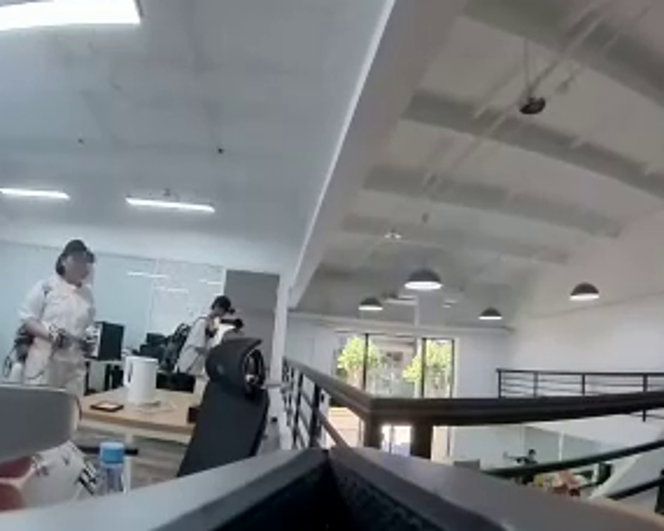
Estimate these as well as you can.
point (257, 255) depth value: 5.68 meters
depth at point (5, 262): 5.02 meters
measured depth of point (511, 285): 7.22 meters
point (399, 187) depth from viewpoint: 4.99 meters
nearer item, point (259, 143) vs point (257, 359): Point (257, 359)
point (133, 71) camera distance: 3.15 meters
spatial distance point (257, 255) to point (399, 187): 2.48 meters
